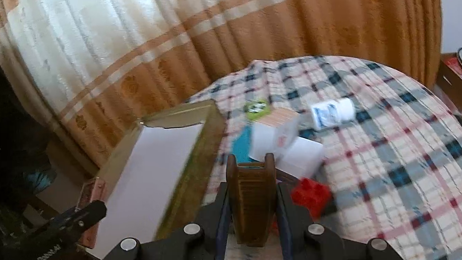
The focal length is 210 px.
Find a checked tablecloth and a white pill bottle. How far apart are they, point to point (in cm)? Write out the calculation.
Checked tablecloth: pixel (387, 165), depth: about 18.8 cm
White pill bottle: pixel (332, 112), depth: about 24.6 cm
Difference across the image: about 7.4 cm
Depth difference = 24.6 - 18.8 = 5.8 cm
Total distance = sqrt(difference across the image^2 + depth difference^2) = sqrt(7.4^2 + 5.8^2) = 9.4 cm
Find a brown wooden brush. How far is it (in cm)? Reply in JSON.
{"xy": [251, 200], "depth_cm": 11.0}
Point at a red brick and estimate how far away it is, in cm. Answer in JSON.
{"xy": [310, 193], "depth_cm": 19.0}
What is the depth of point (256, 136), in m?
0.211
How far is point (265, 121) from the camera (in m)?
0.212
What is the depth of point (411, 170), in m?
0.168
